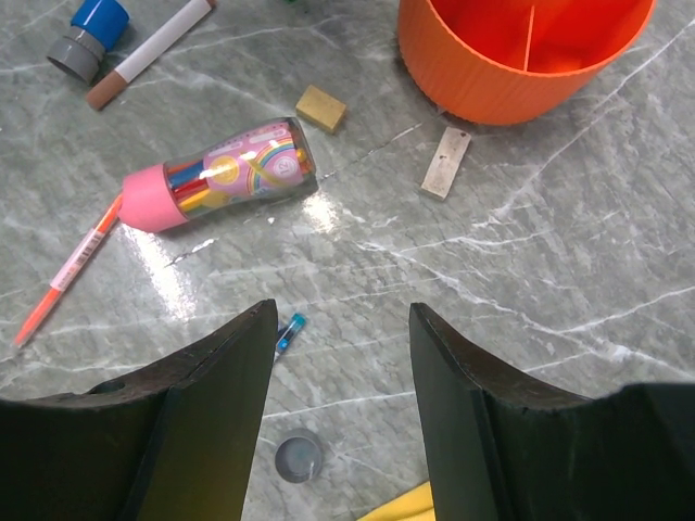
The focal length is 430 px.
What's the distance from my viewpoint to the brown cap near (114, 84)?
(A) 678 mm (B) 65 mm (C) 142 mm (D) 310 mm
D
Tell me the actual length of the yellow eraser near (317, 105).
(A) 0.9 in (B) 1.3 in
B
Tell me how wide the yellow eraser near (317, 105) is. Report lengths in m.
0.023 m
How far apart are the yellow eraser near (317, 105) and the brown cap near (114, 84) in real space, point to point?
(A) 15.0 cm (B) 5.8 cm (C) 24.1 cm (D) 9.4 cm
A
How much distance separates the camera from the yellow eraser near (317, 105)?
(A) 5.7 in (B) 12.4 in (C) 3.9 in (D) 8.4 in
B
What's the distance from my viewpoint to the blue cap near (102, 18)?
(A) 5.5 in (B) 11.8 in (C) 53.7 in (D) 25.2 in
B
